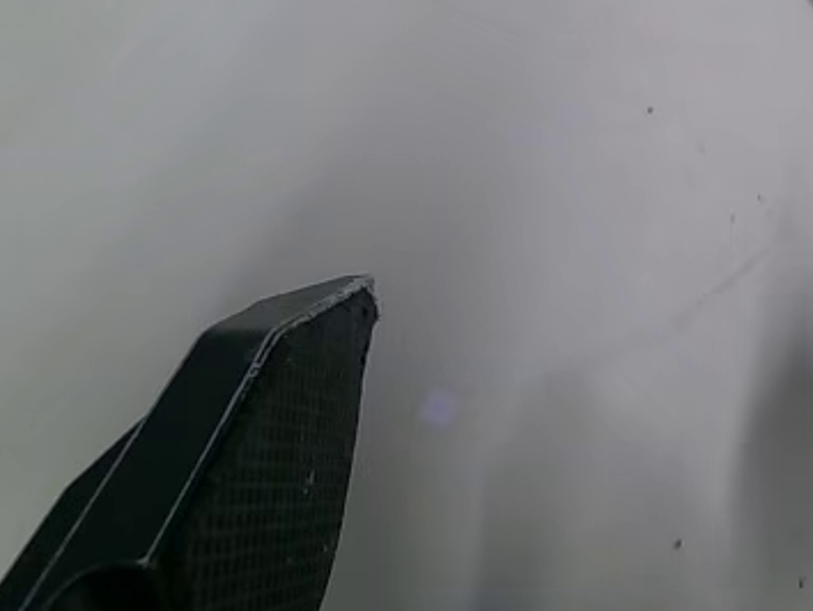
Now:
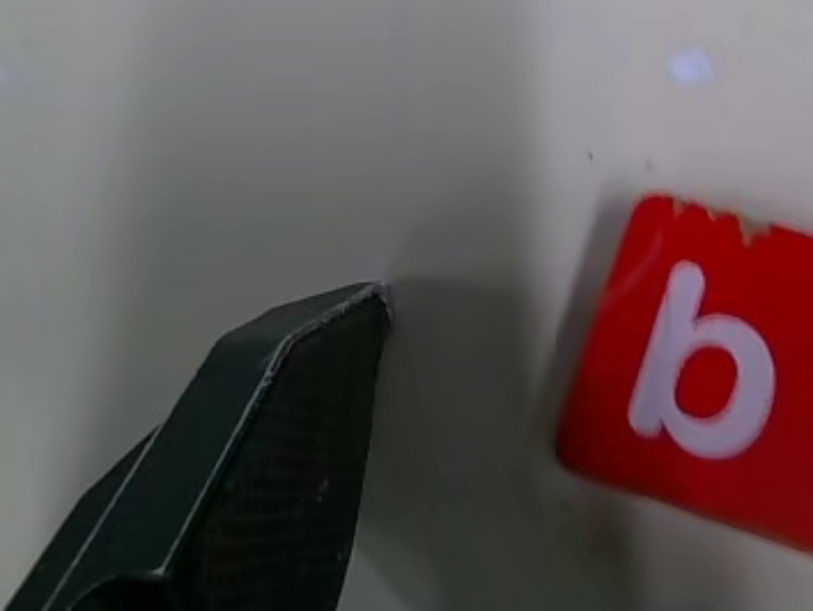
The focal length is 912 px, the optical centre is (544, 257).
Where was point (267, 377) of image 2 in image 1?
on the gripper
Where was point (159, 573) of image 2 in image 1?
on the gripper
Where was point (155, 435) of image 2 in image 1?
on the gripper
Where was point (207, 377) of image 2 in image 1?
on the gripper
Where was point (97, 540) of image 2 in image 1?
on the gripper
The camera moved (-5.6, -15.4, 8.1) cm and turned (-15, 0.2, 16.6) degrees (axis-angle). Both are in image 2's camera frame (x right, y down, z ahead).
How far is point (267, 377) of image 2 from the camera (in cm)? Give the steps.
Same point in image 1: it moves with the camera, so can't triangulate
Depth ≈ 7.2 cm
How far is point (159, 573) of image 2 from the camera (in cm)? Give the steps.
Same point in image 1: it moves with the camera, so can't triangulate
Depth ≈ 5.7 cm
